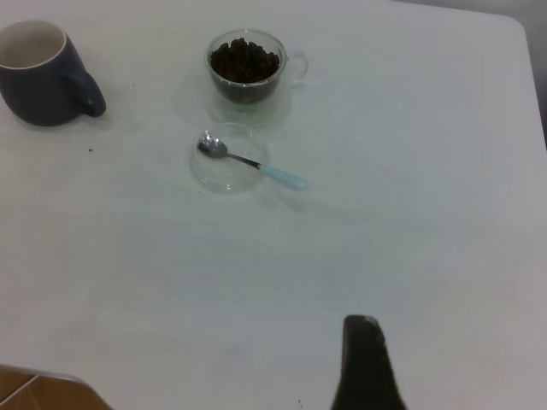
From the viewpoint of this photo, the surface at <178, 114> is 59 centimetres away.
Between the surface at <201, 366> and the spoon at <255, 165>, the one that comes first in depth is the surface at <201, 366>.
The range from the camera to the surface at <175, 75> is 62 centimetres.
A string stretched from the surface at <178, 114> to the spoon at <255, 165> would measure 11 centimetres.
The surface at <249, 278> has a depth from the camera of 49 centimetres.
Comparing how far the surface at <163, 53> and the surface at <158, 282> are from the camera, the farther is the surface at <163, 53>.
The surface at <543, 390> sits 45 centimetres from the camera.
The straight-line distance between the surface at <543, 390> and the surface at <163, 53> is 54 centimetres.
